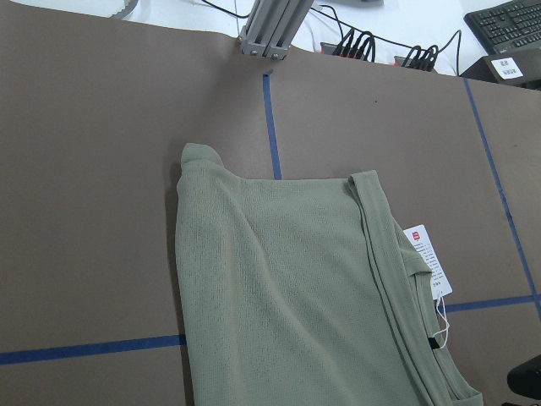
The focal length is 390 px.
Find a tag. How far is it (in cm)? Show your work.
Pixel: (418, 236)
Endpoints: (414, 227), (443, 295)
Size in pixels = sqrt((443 - 414)^2 + (295 - 227)^2) = 74 px
True size: about 10.0 cm
Distance from the camera = focal length * true size / size in pixels = 390 * 10.0 / 74 = 52.7 cm
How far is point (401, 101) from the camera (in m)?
0.642
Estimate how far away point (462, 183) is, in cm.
62.5
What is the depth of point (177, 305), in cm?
41.0
